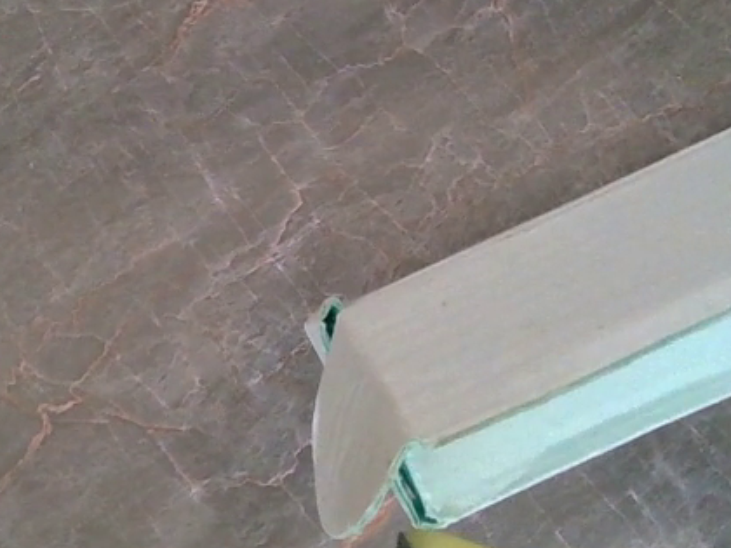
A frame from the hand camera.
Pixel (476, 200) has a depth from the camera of 22.3 cm.
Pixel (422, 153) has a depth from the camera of 22.2 cm.
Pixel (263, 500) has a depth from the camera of 21.0 cm.
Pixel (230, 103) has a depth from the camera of 21.6 cm.
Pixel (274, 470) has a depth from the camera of 21.1 cm.
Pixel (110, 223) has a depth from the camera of 21.0 cm.
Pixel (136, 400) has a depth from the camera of 20.7 cm.
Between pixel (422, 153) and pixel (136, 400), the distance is 11.9 cm.
